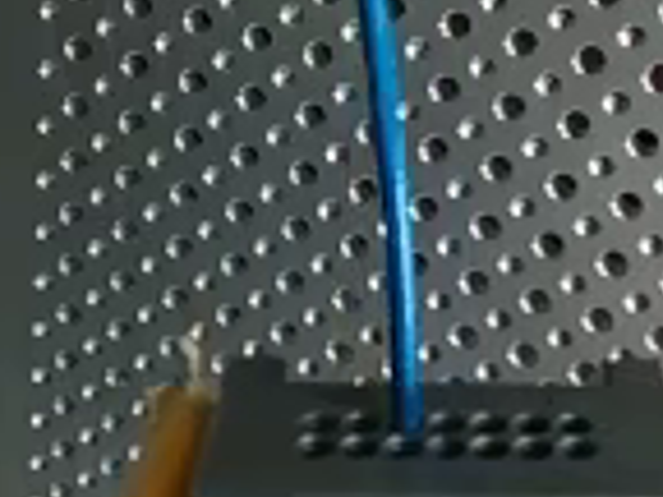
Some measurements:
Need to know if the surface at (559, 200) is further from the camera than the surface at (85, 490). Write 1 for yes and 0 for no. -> 0
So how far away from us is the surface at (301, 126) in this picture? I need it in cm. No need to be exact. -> 43 cm.
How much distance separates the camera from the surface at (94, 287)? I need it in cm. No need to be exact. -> 49 cm.
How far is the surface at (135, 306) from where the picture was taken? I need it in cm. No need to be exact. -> 48 cm.
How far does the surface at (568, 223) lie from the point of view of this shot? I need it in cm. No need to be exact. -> 41 cm.
